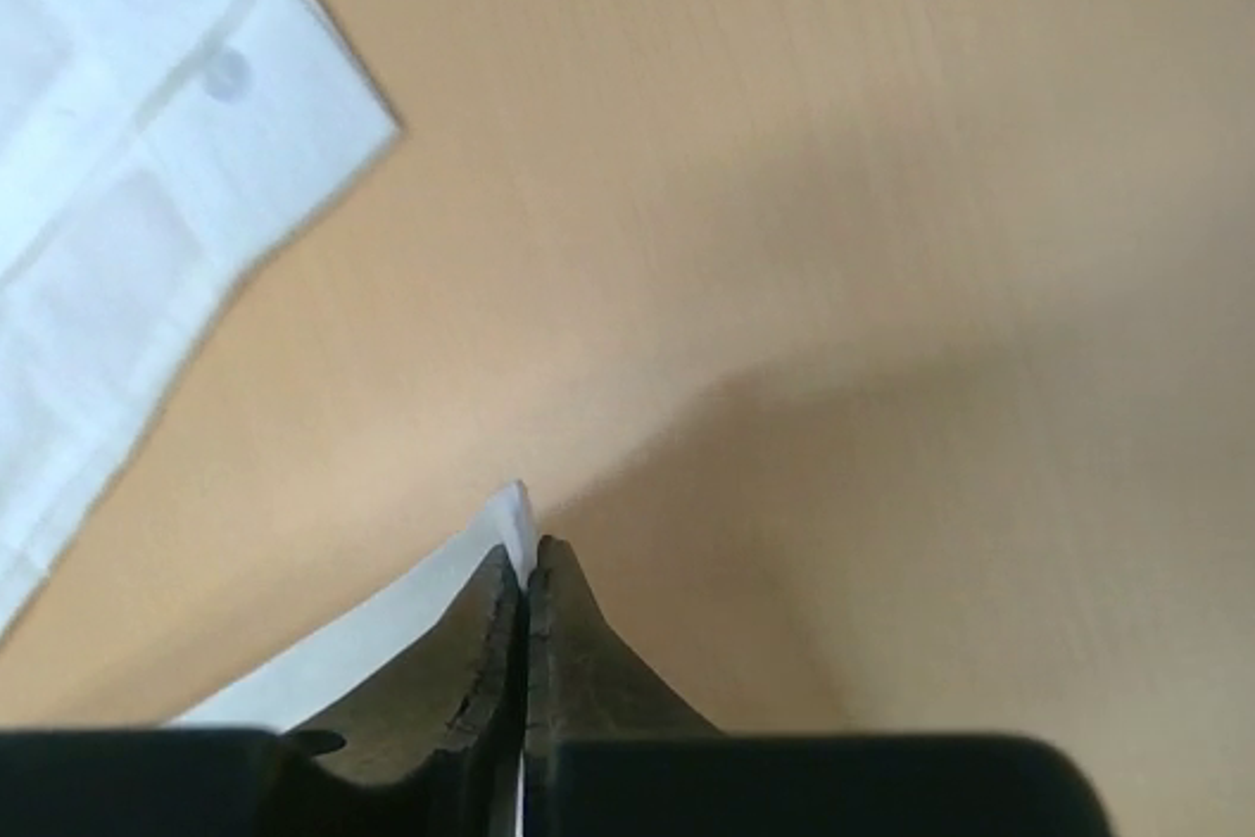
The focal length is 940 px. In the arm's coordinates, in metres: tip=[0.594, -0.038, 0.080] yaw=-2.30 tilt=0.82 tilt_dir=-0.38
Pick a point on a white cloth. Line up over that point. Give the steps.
White cloth: at (82, 120)
Going straight down, the gripper lands at: (611, 515)
Error right in the image ~ -0.123 m
Error up in the image ~ 0.087 m
Image right, in the arm's axes = (cos(yaw), sin(yaw)) = (cos(-2.30), sin(-2.30)) = (-0.666, -0.746)
Image up, in the arm's axes = (-sin(yaw), cos(yaw)) = (0.746, -0.666)
Move = error right * image right + error up * image up = -0.123 * (-0.666, -0.746) + 0.087 * (0.746, -0.666) = (0.147, 0.034) m
Target = tip + move = (0.594, -0.038) + (0.147, 0.034) = (0.741, -0.004) m
Length of the move = sqrt(0.147**2 + 0.034**2) = 0.151 m
Lined up before moving (within 0.02 m)? 0.151 >= 0.02, so no
